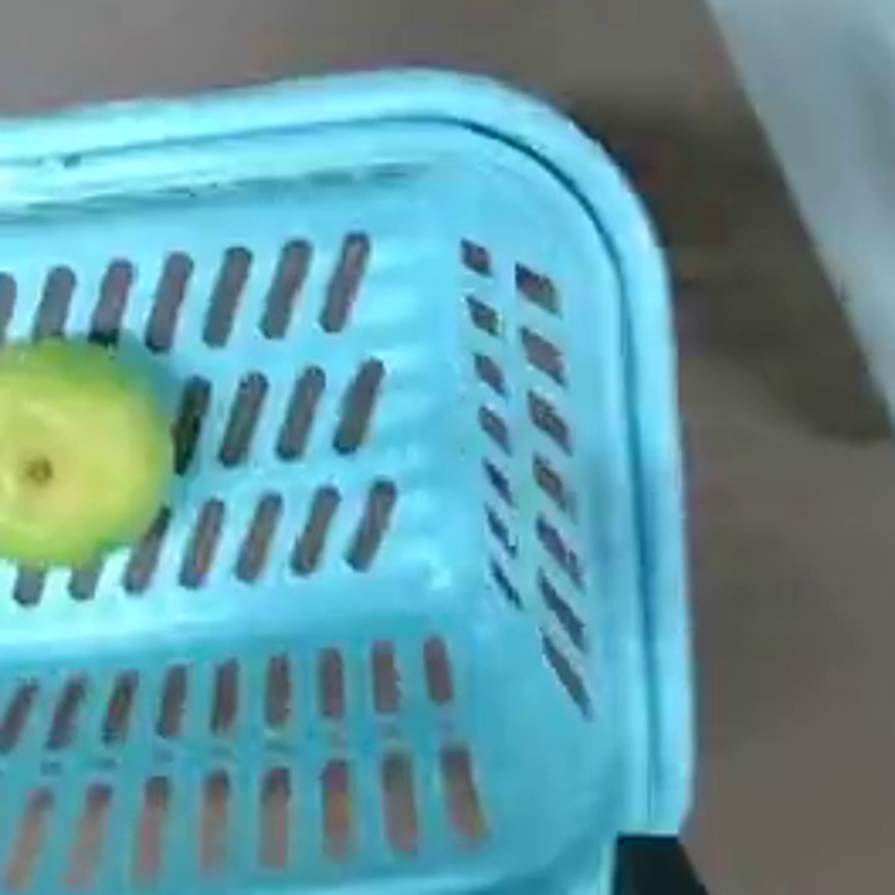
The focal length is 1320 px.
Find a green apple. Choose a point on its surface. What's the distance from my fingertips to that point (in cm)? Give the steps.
Where the fingertips would meet: pixel (234, 856), depth ≈ 15.6 cm
Green apple: pixel (49, 452), depth ≈ 43.4 cm
Ahead = object depth - fingertip depth = 43.4 - 15.6 = 27.8 cm
Right of the fingertips ≈ -7.6 cm
Down from the fingertips ≈ -4.3 cm
Total distance = √(ahead² + right² + down²) = √(27.8² + (-7.6)² + (-4.3)²) = 29.1 cm
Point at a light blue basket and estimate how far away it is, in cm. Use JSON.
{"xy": [28, 161], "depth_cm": 30.0}
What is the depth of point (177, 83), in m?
0.469
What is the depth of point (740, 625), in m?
0.516
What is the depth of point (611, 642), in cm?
34.2
